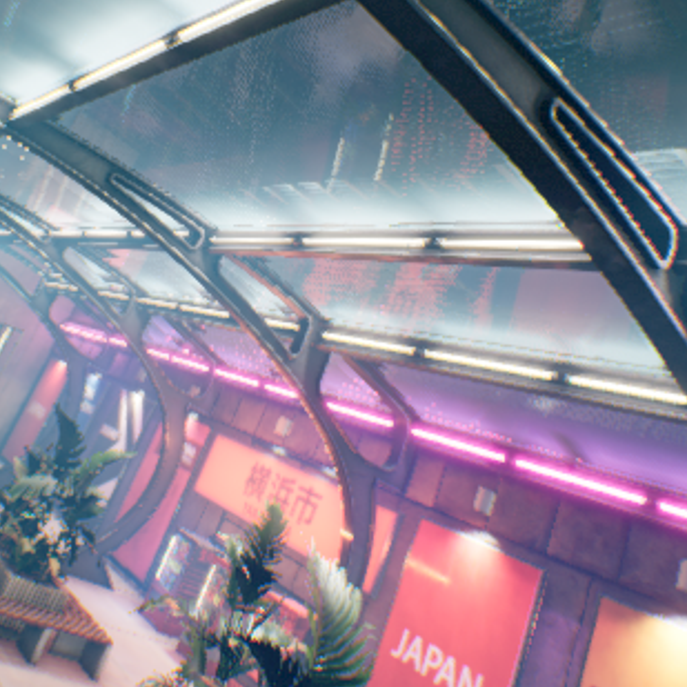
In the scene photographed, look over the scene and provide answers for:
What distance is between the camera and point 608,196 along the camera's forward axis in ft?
17.3

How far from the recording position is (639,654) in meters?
11.9

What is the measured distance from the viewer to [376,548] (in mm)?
15312

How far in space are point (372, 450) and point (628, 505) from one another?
601 cm

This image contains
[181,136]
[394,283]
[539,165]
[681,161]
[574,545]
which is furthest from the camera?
[394,283]

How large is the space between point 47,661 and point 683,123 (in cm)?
1568

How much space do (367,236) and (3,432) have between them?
1060 inches

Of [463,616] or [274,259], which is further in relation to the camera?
[274,259]

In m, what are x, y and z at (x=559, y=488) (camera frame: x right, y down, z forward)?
(3.25, 2.08, 12.47)

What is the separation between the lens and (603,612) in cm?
1239

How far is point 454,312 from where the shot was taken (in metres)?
46.1

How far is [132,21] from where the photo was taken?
2223 cm

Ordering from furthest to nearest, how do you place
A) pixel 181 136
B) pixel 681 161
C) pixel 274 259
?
pixel 274 259, pixel 181 136, pixel 681 161

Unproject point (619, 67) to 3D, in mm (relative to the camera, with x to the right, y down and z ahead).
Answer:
(5838, -6006, 15386)

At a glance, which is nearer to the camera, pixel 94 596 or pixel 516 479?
pixel 516 479

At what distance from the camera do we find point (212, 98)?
2486 centimetres

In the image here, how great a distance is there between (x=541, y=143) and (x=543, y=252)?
7.65 feet

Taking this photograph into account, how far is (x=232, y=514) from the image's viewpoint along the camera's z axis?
18909mm

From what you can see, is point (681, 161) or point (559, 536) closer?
point (559, 536)

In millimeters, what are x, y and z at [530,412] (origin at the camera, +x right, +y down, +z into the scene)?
(3383, 1108, 14609)

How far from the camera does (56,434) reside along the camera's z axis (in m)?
24.4

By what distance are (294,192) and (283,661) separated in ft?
85.0

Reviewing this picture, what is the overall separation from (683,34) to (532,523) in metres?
9.97
